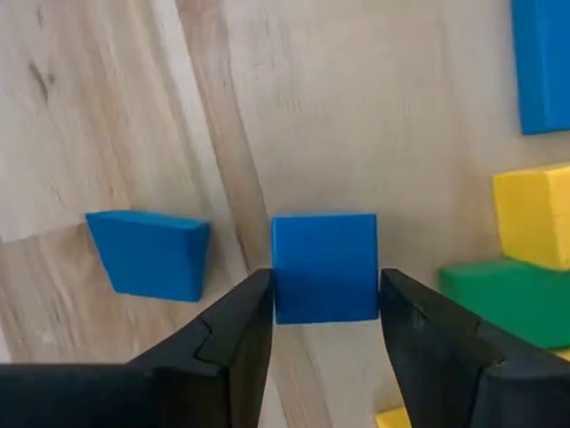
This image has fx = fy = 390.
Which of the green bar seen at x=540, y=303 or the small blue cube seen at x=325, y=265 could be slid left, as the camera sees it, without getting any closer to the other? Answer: The small blue cube.
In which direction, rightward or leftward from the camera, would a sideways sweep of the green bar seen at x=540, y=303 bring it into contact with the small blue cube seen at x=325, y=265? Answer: Leftward.
